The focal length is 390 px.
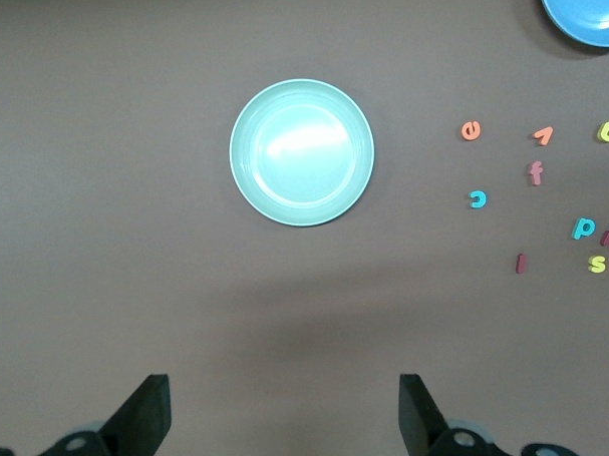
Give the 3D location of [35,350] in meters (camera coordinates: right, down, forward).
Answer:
(-0.417, 0.190, 0.600)

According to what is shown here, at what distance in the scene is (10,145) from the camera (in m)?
0.57

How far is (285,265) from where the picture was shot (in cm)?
57.3

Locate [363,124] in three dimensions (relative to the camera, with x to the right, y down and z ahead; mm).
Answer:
(80, -140, 528)

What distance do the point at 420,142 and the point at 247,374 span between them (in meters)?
0.43

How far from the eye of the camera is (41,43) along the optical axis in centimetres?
55.6

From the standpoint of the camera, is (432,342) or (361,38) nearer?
(361,38)

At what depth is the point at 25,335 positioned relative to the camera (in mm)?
598

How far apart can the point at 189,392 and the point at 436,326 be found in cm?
39.3

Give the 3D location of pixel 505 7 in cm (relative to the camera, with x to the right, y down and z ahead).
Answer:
(27.4, -30.2, 52.9)

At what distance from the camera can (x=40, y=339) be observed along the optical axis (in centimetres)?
59.8

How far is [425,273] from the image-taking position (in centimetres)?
56.7

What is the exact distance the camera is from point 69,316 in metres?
0.59

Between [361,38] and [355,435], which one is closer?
[361,38]

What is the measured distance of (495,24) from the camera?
0.53m

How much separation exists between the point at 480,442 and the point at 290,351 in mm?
507

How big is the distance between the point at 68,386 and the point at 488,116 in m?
0.75

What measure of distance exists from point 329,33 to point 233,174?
237 mm

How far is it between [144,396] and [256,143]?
452 mm

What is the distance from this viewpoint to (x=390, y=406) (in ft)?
1.93
